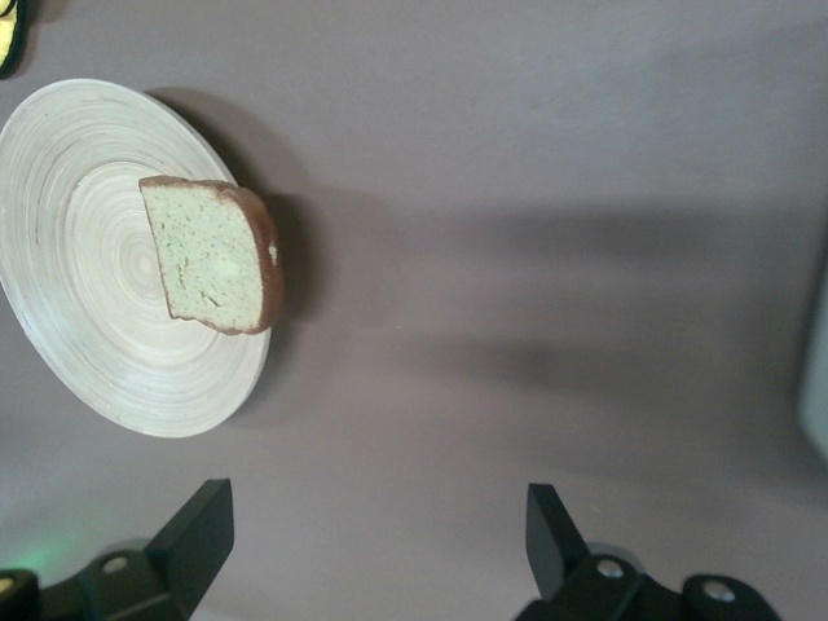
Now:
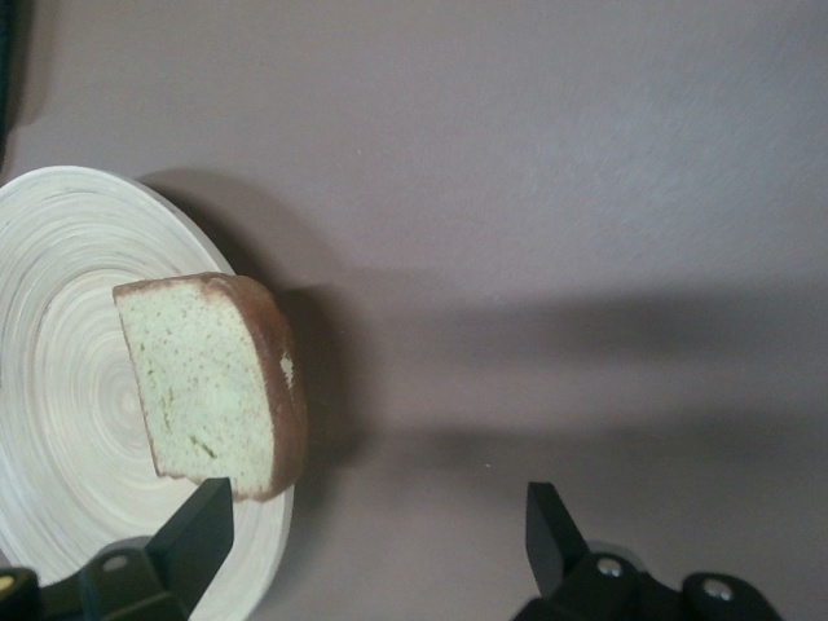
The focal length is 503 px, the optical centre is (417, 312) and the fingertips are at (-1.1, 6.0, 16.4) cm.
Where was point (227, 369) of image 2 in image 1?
[232, 249]
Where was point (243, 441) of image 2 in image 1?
[241, 296]
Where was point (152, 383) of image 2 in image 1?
[170, 252]
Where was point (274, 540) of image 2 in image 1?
[256, 362]
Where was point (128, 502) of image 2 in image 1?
[144, 337]
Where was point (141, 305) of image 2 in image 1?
[165, 197]
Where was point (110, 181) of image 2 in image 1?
[139, 99]
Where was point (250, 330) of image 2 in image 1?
[250, 226]
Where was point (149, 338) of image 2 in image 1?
[170, 220]
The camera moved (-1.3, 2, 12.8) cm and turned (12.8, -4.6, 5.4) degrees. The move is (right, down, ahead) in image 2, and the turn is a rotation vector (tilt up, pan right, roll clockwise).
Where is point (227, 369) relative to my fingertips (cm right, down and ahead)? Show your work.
Same point in image 1: (232, 249)
Lens distortion: small
With the camera's turn undone = (232, 249) rotated by (-12.8, 4.6, -5.4) degrees = (277, 377)
Shift in x = 277 − 227 = 50 px
Pixels from centre = 277 − 417 = -140 px
Depth = (focal length × move right − pixels from centre × move ahead) ÷ shift = (503 × (-1.3) − (-140) × 12.8) ÷ 50 = (-653.9 − (-1792)) ÷ 50 = 1138.1 ÷ 50 = 22.8 cm
Right of the camera = (x − centre x) × depth ÷ focal length = (227 − 417) × 22.8 ÷ 503 = -8.6 cm
Down from the camera = (y − centre y) × depth ÷ focal length = (369 − 312) × 22.8 ÷ 503 = 2.6 cm
Offset = (right, down, depth) − fingertips = (-8.6, 2.6, 22.8) − (-1.1, 6.0, 16.4) = (-7.5, -3.4, 6.4) cm
Between the fingers? no
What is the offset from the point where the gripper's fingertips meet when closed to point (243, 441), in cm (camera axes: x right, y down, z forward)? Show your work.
Same point in image 1: (241, 296)
Lens distortion: small
With the camera's turn undone = (241, 296) rotated by (-12.8, 4.6, -5.4) degrees = (287, 423)
Shift in x = 287 − 243 = 44 px
Pixels from centre = 287 − 417 = -130 px
Depth = (focal length × move right − pixels from centre × move ahead) ÷ shift = (503 × (-1.3) − (-130) × 12.8) ÷ 44 = (-653.9 − (-1664)) ÷ 44 = 1010.1 ÷ 44 = 23.0 cm
Right of the camera = (x − centre x) × depth ÷ focal length = (243 − 417) × 23.0 ÷ 503 = -8.0 cm
Down from the camera = (y − centre y) × depth ÷ focal length = (441 − 312) × 23.0 ÷ 503 = 5.9 cm
Offset = (right, down, depth) − fingertips = (-8.0, 5.9, 23.0) − (-1.1, 6.0, 16.4) = (-6.9, -0.1, 6.6) cm
Between the fingers? no
